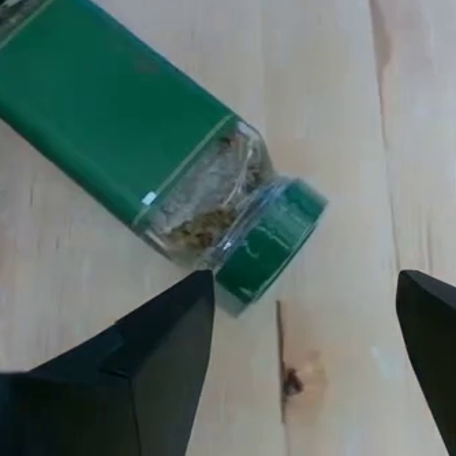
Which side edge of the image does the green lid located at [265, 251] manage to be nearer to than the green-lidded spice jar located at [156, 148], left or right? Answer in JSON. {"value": "right"}
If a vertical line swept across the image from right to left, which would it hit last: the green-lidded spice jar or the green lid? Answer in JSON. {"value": "the green-lidded spice jar"}
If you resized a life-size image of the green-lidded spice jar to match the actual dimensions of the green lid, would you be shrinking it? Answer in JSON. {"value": "yes"}
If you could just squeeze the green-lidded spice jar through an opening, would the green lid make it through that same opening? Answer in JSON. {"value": "yes"}
